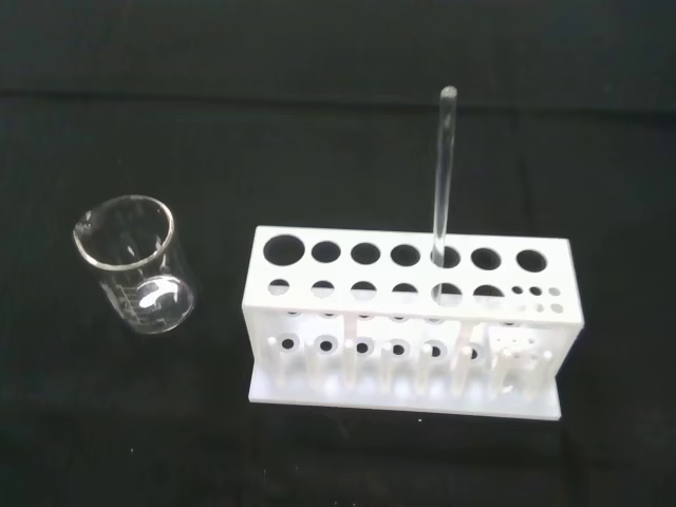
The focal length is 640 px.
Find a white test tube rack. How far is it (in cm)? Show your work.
Location: (412, 317)
Opposite edges: (244, 316), (581, 330)
Span in pixels = √((581 − 244)² + (330 − 316)²) = 337 px
Real span ≈ 22.7 cm
Depth = focal length × real span / span in pixels = 640 × 22.7 / 337 = 43.1 cm
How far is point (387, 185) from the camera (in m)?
0.623
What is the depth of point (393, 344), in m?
0.510
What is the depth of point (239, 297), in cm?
54.7
